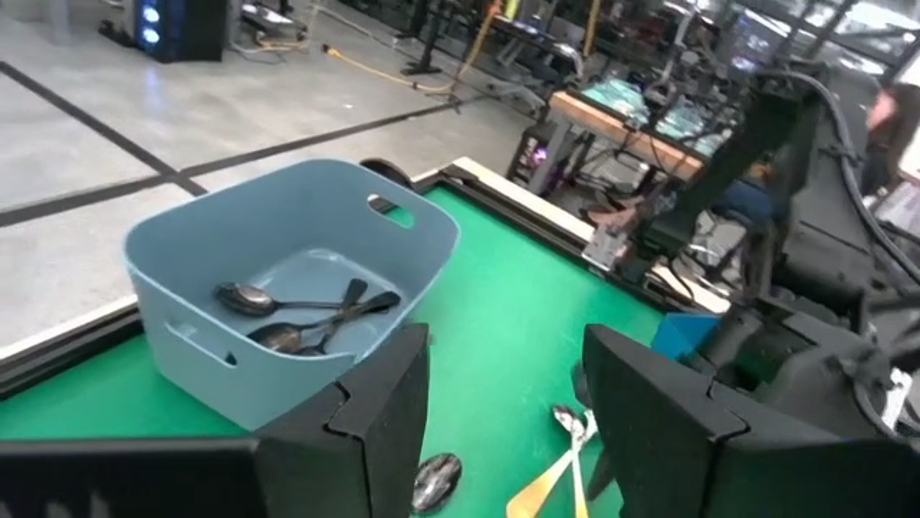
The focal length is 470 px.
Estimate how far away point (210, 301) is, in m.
0.425
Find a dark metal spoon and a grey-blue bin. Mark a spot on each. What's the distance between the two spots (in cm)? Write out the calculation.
Dark metal spoon: at (245, 300), depth ~ 43.4 cm
Grey-blue bin: at (285, 232), depth ~ 49.9 cm
Difference in the image plane ~ 6.9 cm
Depth difference = 49.9 - 43.4 = 6.5 cm
Straight-line distance = sqrt(difference in the image plane**2 + depth difference**2) = sqrt(6.9**2 + 6.5**2) = 9.5 cm
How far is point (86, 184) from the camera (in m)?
1.699
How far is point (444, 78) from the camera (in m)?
4.626
